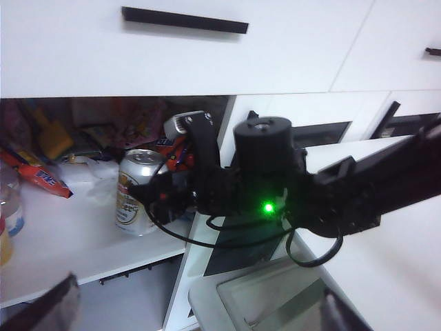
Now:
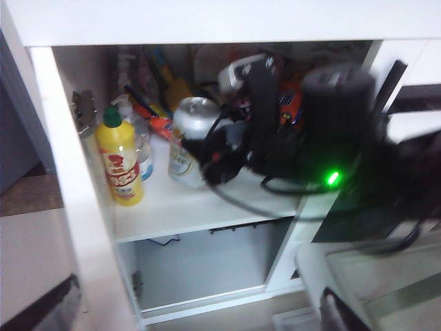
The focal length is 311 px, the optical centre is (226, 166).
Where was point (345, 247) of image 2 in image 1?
[234, 276]
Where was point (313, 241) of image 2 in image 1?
[204, 275]
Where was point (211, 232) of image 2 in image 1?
[102, 282]
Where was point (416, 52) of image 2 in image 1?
[264, 104]
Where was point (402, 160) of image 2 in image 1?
moved
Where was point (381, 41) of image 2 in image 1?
[235, 95]
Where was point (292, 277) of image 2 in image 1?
[189, 315]
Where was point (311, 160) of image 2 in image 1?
moved
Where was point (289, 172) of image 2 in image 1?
moved
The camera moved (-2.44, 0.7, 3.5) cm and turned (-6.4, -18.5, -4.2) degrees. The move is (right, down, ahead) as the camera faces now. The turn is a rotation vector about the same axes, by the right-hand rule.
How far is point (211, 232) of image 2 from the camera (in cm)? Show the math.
Match in image 1: (102, 282)
Lens distortion: small
Without the rotation = (102, 282) rotated by (6.4, 18.5, 4.2) degrees = (205, 232)
Parallax in x = 205 - 211 = -6 px, too small to triangulate
Estimated depth ≈ 114.5 cm
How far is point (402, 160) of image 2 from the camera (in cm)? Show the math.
Match in image 1: it moved, so can't triangulate
Estimated depth ≈ 27.4 cm
